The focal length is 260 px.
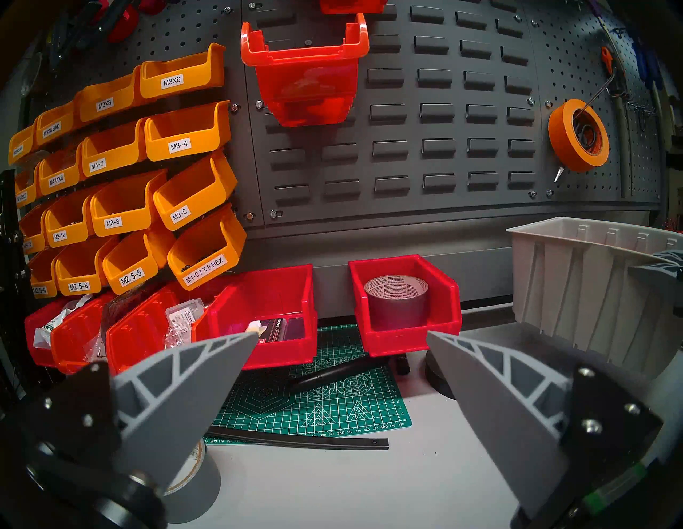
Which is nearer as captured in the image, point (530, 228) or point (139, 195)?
point (530, 228)

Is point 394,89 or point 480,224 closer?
point 394,89

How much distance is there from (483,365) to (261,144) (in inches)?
14.69

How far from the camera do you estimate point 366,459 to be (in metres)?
0.25

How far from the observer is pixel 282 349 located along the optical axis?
0.842ft

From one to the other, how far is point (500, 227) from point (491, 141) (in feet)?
0.49

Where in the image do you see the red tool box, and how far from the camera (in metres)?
[403,305], 0.297 metres

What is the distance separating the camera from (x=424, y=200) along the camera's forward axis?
38.7cm

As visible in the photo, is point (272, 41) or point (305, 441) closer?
point (305, 441)

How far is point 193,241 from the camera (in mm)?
358

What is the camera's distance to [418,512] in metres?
0.19

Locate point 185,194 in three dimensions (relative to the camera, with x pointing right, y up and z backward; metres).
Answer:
(-0.217, 0.099, -0.341)

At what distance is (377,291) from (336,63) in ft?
0.79

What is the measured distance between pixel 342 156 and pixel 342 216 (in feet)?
0.28

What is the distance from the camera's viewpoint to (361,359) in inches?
14.96

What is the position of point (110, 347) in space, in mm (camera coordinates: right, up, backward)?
(-232, -82, -222)

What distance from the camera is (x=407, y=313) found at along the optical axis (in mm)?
300

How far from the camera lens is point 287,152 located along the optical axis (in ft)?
1.16
